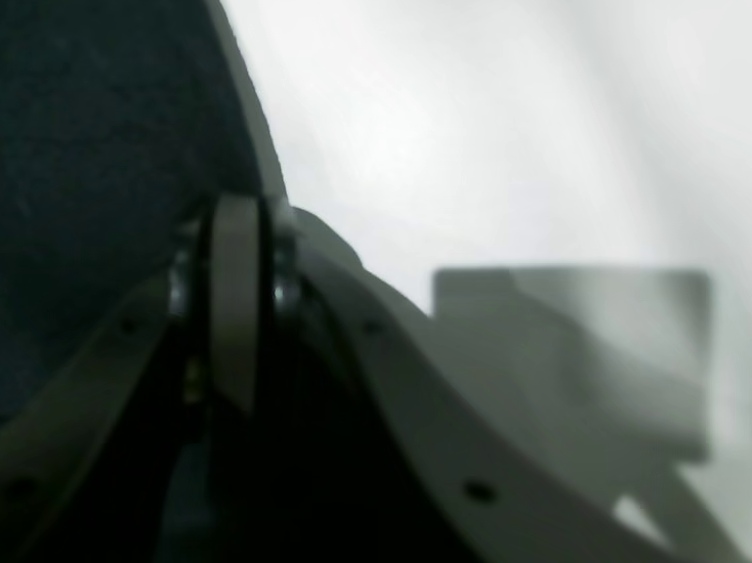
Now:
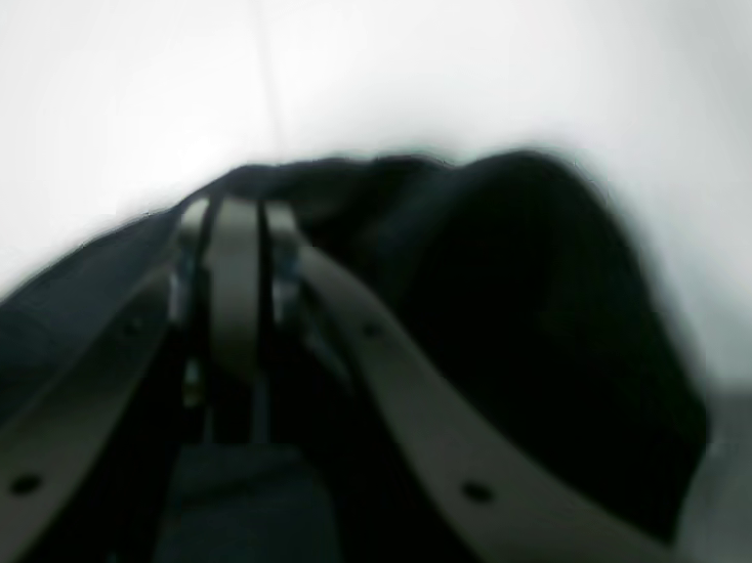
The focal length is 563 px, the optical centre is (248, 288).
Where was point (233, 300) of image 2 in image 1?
moved
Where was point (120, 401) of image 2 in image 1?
on the gripper
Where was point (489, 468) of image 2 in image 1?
on the gripper
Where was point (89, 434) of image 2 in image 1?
on the gripper
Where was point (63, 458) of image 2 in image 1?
on the gripper
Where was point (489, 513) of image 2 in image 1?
on the gripper
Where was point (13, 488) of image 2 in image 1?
on the gripper
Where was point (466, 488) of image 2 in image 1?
on the gripper
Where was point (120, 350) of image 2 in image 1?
on the gripper
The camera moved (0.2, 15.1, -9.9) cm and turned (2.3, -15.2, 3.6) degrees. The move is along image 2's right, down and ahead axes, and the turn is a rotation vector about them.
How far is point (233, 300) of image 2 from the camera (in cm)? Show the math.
In image 1: it moved, so can't triangulate
Estimated depth: about 9.7 cm
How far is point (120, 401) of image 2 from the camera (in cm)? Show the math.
In image 1: it moves with the camera, so can't triangulate
Estimated depth: about 7.1 cm
